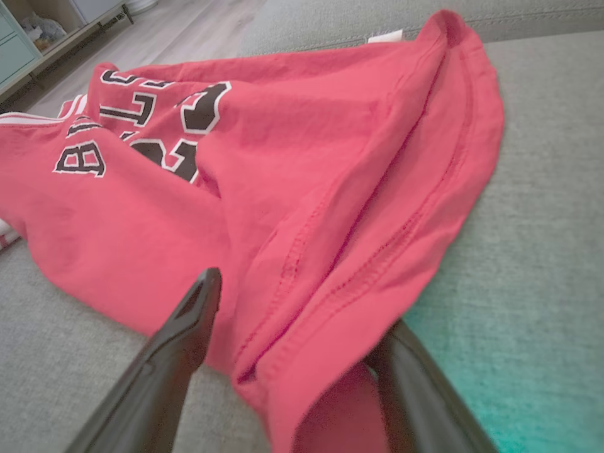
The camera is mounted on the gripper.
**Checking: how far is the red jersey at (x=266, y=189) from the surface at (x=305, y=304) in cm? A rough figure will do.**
6 centimeters

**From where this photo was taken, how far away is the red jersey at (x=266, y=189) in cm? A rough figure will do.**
13 centimeters

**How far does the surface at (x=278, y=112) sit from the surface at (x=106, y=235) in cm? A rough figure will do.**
11 centimeters

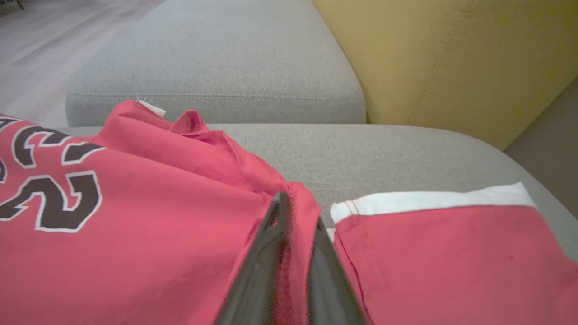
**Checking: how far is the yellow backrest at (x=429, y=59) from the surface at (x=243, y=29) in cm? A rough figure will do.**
38 centimeters

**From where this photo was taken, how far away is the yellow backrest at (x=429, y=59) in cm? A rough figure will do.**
34 centimeters

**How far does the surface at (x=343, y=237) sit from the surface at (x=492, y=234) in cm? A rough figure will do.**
9 centimeters

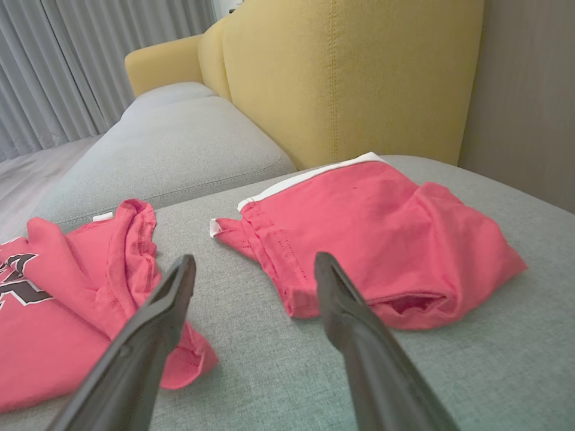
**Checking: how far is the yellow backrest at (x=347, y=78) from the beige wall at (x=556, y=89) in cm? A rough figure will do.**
31 centimeters

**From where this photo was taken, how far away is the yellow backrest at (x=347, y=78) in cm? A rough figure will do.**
52 centimeters

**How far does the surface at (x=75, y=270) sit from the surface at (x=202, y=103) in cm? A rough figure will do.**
109 centimeters

